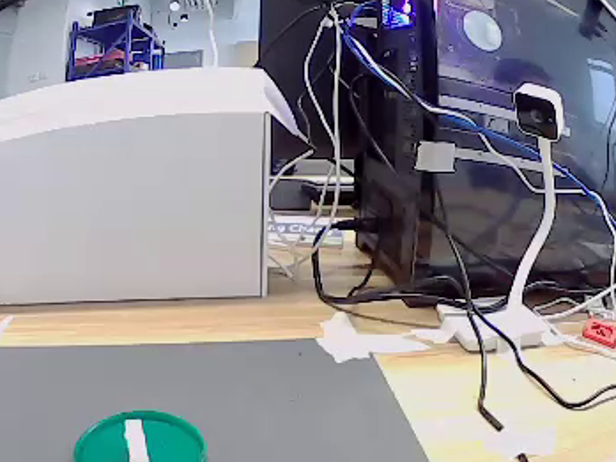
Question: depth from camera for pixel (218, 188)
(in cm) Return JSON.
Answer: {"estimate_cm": 48.1}

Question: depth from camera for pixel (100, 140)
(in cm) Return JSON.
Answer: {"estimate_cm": 44.2}

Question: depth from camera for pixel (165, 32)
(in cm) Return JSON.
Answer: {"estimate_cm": 515.8}

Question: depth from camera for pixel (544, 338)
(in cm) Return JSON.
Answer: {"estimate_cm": 44.8}

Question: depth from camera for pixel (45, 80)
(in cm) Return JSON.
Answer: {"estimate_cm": 389.6}

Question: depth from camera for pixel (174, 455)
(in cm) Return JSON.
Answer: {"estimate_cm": 27.0}

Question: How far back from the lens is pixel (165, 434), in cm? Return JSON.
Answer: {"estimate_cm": 28.9}

